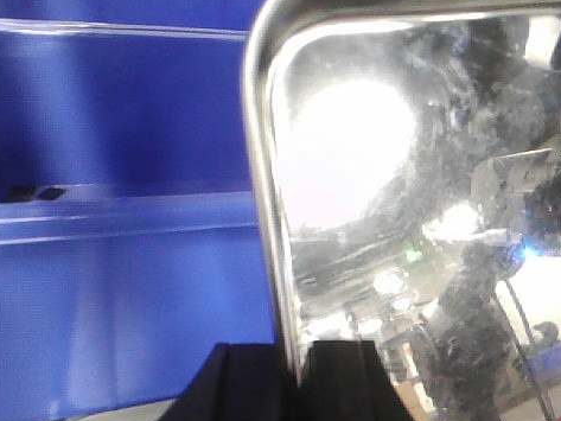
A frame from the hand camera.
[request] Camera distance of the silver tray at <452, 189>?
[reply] 0.170 metres
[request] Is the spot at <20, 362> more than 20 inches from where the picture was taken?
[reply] no
